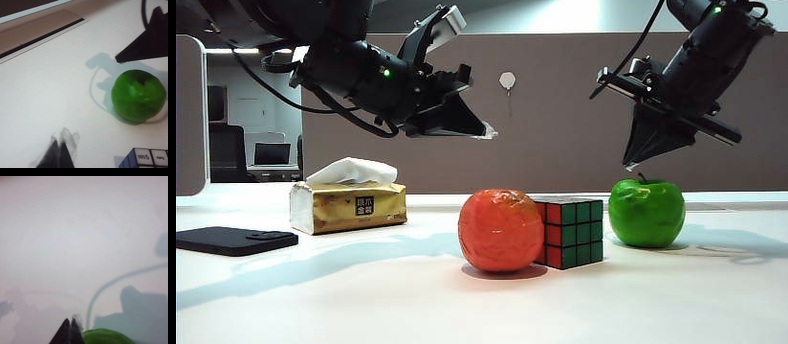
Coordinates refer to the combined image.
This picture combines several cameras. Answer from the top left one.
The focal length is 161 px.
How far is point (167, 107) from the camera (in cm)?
30.3
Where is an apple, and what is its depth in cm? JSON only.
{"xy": [139, 95], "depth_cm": 22.6}
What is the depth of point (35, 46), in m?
0.398
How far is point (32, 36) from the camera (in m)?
0.431
